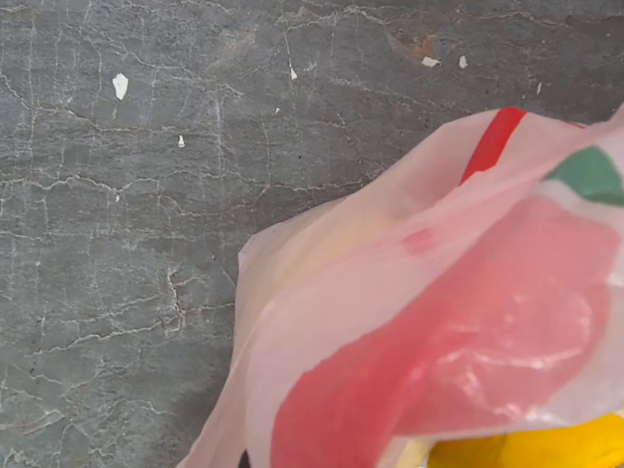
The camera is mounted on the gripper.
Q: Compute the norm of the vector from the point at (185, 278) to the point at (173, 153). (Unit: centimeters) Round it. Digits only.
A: 5
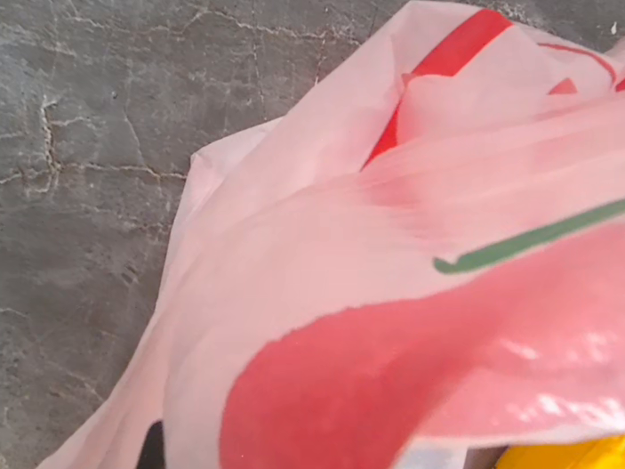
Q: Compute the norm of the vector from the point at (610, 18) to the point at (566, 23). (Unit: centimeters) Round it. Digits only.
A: 2
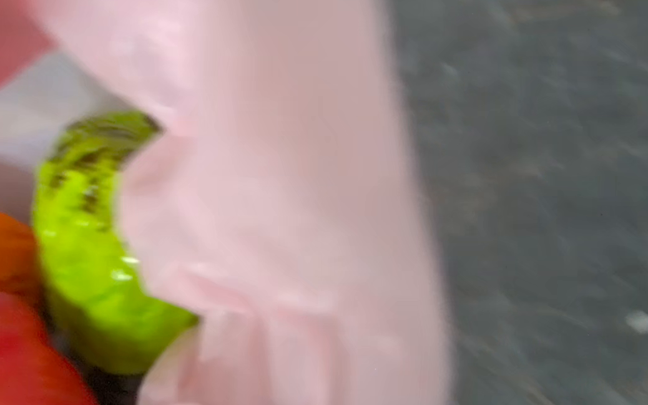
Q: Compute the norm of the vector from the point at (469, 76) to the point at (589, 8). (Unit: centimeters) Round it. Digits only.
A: 4
